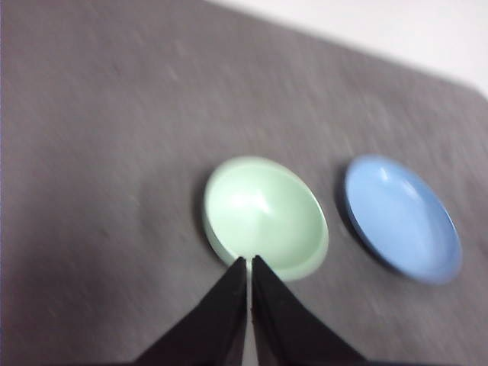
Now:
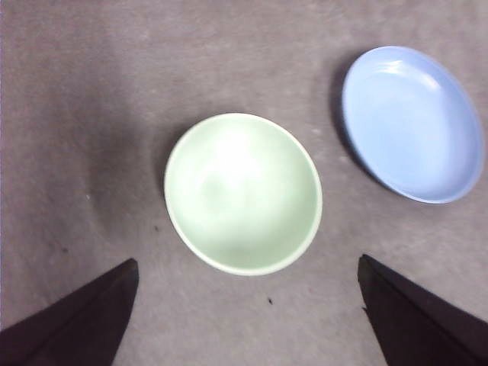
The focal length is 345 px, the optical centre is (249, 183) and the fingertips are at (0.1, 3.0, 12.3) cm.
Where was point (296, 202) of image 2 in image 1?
[304, 239]
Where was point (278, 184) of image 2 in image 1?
[290, 225]
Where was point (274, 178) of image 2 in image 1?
[287, 221]
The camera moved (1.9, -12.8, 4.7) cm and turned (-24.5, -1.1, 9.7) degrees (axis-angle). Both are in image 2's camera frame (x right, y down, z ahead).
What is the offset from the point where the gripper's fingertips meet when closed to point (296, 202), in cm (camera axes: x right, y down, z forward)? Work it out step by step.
Match in image 1: (304, 239)
Lens distortion: small
With the camera's turn undone = (304, 239) rotated by (24.5, 1.1, -9.7) degrees = (309, 78)
Disparity in y = 78 - 202 = -124 px
Pixels from centre = 78 - 183 = -105 px
Depth = (focal length * move down - pixels from centre * move ahead) / disparity = (345 * (-12.8) - (-105) * 4.7) / (-124) = (-4416 - (-493.5)) / (-124) = -3922.5 / (-124) = 31.6 cm
Right of the camera = (x - centre x) * depth / focal length = (296 - 249) * 31.6 / 345 = 4.3 cm
Down from the camera = (y - centre y) * depth / focal length = (202 - 183) * 31.6 / 345 = 1.7 cm
Offset = (right, down, depth) - fingertips = (4.3, 1.7, 31.6) - (0.1, 3.0, 12.3) = (4.2, -1.3, 19.3) cm
Would closing now pinch that exact spot? no
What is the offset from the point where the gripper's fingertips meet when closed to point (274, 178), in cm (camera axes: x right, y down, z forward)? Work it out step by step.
Match in image 1: (287, 221)
Lens distortion: small
With the camera's turn undone = (287, 221) rotated by (24.5, 1.1, -9.7) degrees = (289, 62)
Disparity in y = 62 - 178 = -116 px
Pixels from centre = 62 - 183 = -121 px
Depth = (focal length * move down - pixels from centre * move ahead) / disparity = (345 * (-12.8) - (-121) * 4.7) / (-116) = (-4416 - (-568.7)) / (-116) = -3847.3 / (-116) = 33.2 cm
Right of the camera = (x - centre x) * depth / focal length = (274 - 249) * 33.2 / 345 = 2.4 cm
Down from the camera = (y - centre y) * depth / focal length = (178 - 183) * 33.2 / 345 = -0.5 cm
Offset = (right, down, depth) - fingertips = (2.4, -0.5, 33.2) - (0.1, 3.0, 12.3) = (2.3, -3.5, 20.9) cm
Would closing now pinch that exact spot? no
